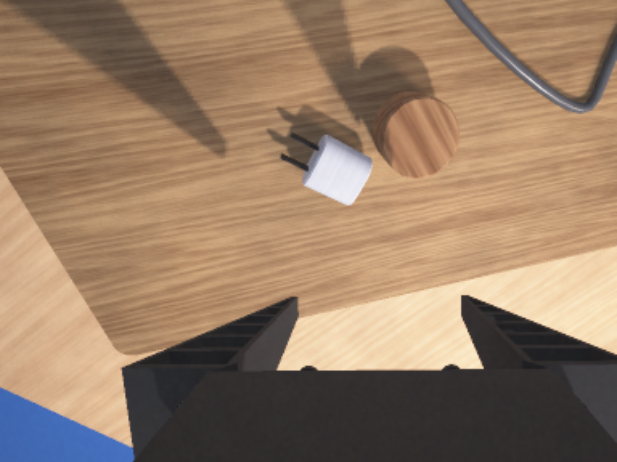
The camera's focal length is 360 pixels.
From where the picture was taken, the surface at column 476, row 92 is about nineteen centimetres away.
From where the picture was taken, the plug seen at column 333, row 169 is about nineteen centimetres away.
From where the picture was taken, the cylinder seen at column 415, row 133 is about eighteen centimetres away.
